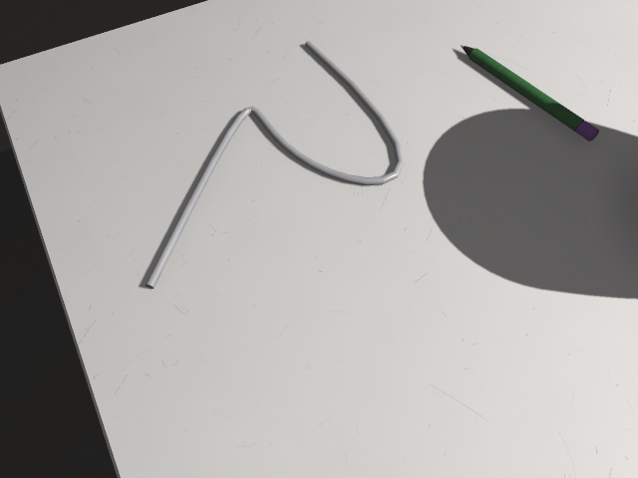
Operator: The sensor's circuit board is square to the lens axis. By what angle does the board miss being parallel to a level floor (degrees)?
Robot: 33
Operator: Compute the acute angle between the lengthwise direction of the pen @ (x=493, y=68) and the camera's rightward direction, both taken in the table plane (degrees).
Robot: 52
